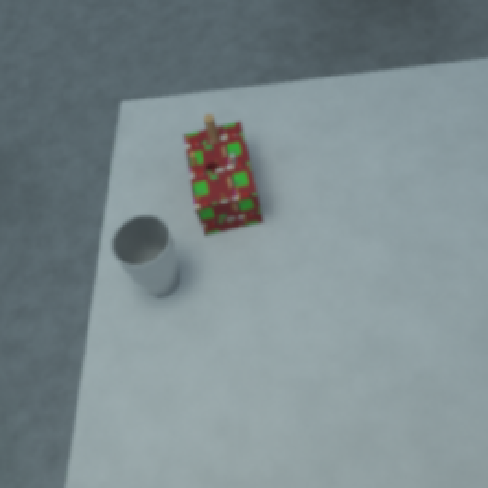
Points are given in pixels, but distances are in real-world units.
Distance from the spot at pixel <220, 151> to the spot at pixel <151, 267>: 23.0 centimeters
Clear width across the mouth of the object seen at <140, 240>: 7.7 centimeters
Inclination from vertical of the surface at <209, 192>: 90°
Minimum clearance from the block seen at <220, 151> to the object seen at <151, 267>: 5.7 centimeters
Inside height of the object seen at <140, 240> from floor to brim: 11.6 centimeters
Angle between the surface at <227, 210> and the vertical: 1°
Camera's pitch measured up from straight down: 33°
